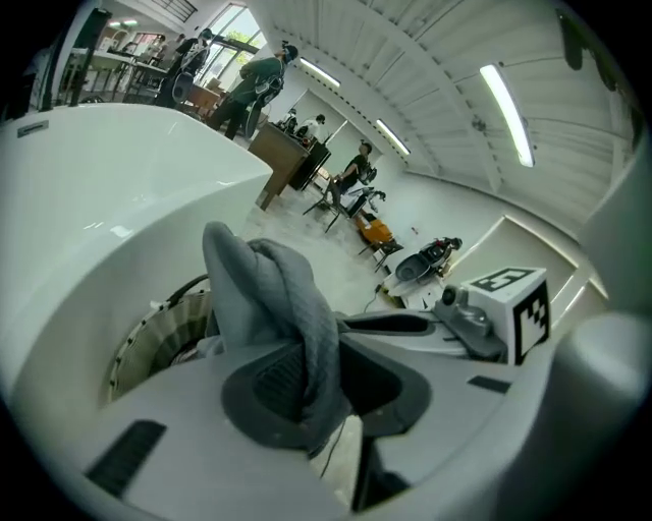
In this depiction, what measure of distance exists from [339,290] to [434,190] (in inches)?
143.17

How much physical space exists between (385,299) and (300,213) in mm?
1739

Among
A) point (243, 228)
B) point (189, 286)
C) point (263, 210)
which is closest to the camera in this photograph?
point (189, 286)

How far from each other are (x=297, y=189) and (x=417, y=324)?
3.317 m

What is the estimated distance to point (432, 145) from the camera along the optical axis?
2508mm

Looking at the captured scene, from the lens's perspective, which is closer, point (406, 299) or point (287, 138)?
point (287, 138)

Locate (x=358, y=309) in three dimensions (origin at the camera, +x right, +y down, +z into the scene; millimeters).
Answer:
(351, 507, 1466)

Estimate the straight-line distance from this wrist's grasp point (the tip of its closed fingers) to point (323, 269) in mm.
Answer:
1438

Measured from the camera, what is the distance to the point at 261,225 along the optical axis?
4.271 feet

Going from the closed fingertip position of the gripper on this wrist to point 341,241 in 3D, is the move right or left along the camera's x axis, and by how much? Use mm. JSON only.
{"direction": "right", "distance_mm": 310}

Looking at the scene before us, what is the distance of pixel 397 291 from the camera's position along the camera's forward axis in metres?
2.052

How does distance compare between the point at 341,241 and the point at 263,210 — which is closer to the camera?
the point at 263,210

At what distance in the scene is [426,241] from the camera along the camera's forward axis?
274.1 cm

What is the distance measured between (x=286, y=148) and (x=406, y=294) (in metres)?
2.320

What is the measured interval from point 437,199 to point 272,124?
363.1cm

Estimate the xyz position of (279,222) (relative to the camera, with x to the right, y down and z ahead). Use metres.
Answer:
(-0.458, -0.393, 1.570)

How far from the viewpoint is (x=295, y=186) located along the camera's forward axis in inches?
115.34

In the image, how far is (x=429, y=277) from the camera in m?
1.835

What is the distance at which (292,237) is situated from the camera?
154.6cm

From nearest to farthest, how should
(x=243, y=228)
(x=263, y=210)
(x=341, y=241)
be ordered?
(x=243, y=228) < (x=263, y=210) < (x=341, y=241)

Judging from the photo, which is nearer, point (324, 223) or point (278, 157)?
point (278, 157)

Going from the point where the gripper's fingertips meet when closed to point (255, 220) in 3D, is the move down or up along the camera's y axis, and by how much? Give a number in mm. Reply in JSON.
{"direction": "up", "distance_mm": 404}

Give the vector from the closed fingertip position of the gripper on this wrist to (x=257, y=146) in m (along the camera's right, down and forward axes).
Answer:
(-0.596, -1.072, 1.021)

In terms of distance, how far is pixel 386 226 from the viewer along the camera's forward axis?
3.854m

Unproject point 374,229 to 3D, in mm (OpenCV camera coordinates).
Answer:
(1247, -723, 3569)

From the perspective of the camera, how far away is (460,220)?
2.332 metres

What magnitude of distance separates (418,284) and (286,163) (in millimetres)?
2173
